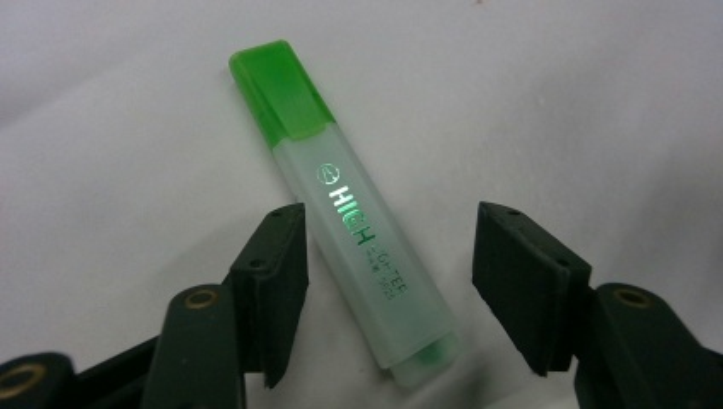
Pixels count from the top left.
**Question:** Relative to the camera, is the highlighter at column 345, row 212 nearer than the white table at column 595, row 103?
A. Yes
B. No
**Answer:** A. Yes

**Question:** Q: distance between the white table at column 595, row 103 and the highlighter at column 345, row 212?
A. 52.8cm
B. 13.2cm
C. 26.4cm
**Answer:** B. 13.2cm

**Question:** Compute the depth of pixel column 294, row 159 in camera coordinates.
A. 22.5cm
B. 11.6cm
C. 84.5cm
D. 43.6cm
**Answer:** B. 11.6cm

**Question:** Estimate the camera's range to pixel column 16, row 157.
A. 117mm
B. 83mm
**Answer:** A. 117mm

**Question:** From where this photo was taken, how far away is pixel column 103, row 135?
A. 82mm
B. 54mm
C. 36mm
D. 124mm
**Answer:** D. 124mm

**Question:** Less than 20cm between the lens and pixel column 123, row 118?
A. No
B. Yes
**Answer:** B. Yes

